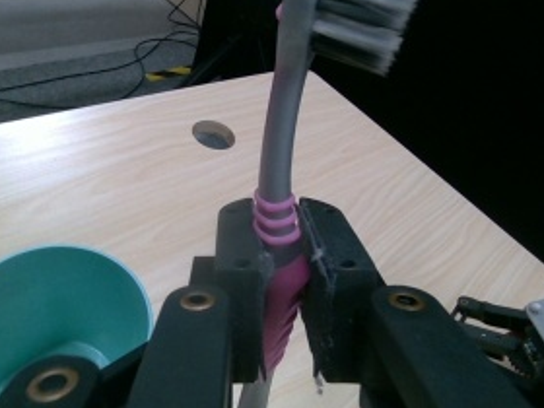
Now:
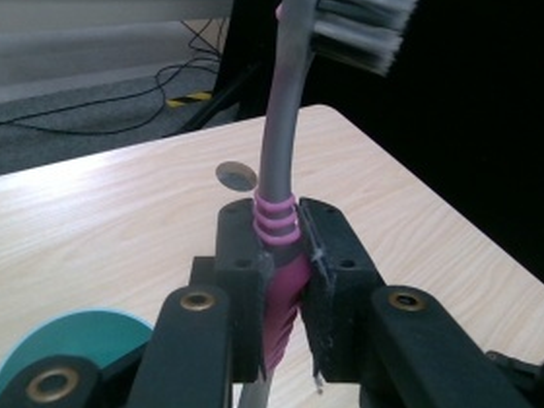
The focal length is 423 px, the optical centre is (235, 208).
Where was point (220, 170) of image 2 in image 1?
[196, 128]
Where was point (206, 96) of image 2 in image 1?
[186, 70]
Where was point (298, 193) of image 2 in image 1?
hidden
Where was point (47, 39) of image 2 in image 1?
[20, 10]
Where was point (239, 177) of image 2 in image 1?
[216, 137]
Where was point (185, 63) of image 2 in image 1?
[165, 36]
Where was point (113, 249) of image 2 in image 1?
[85, 203]
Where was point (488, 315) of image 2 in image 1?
[463, 269]
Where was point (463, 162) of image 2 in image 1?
[441, 129]
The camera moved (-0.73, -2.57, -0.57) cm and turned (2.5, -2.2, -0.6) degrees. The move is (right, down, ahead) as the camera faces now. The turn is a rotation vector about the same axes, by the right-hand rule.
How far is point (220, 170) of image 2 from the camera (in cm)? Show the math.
Match in image 1: (196, 128)
Lens distortion: small
Without the rotation = (196, 128) rotated by (-2.5, 2.2, 0.6) degrees = (213, 147)
Parallax in y = 147 - 170 = -23 px
Pixels from centre = 147 - 208 = -61 px
Depth = (focal length * move down - pixels from centre * move ahead) / parallax = (423 * (-2.57) - (-61) * (-0.57)) / (-23) = (-1087.11 - 34.77) / (-23) = -1121.88 / (-23) = 48.8 cm
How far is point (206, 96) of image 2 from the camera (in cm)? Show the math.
Match in image 1: (186, 70)
Lens distortion: small
Without the rotation = (186, 70) rotated by (-2.5, 2.2, 0.6) degrees = (204, 90)
Parallax in y = 90 - 96 = -6 px, too small to triangulate
Depth ≈ 185.9 cm
